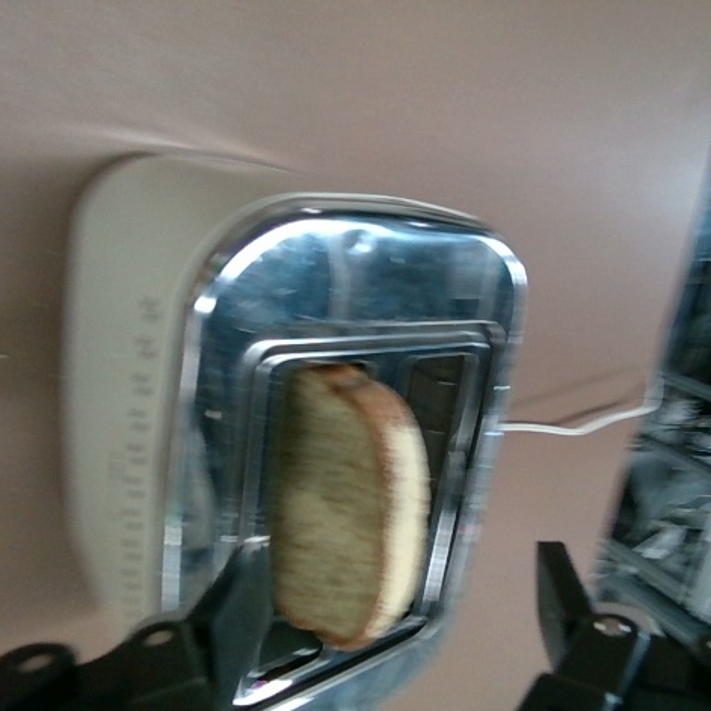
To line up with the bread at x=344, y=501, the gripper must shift left.
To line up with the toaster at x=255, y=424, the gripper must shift left.
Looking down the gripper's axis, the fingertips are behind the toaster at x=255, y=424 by 0.03 metres.
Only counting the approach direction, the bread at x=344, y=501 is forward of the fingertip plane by 0.04 metres.
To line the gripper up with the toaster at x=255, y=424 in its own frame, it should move 0.05 metres to the left and 0.03 metres up.
